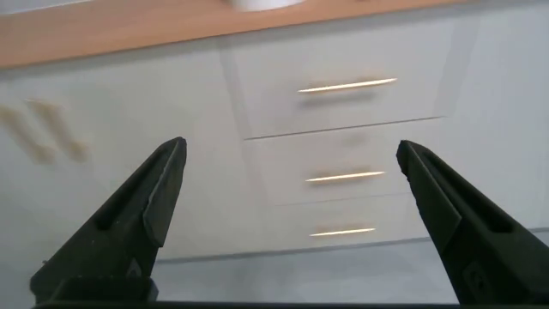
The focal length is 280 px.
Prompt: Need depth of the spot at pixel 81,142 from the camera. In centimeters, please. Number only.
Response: 57.9

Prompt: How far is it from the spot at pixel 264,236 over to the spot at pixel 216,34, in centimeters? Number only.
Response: 57.9

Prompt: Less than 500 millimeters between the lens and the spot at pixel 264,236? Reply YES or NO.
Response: NO

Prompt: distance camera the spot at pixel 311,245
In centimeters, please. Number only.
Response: 87.0

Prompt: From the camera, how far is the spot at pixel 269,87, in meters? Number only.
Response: 0.513

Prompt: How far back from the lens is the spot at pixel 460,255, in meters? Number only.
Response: 0.090

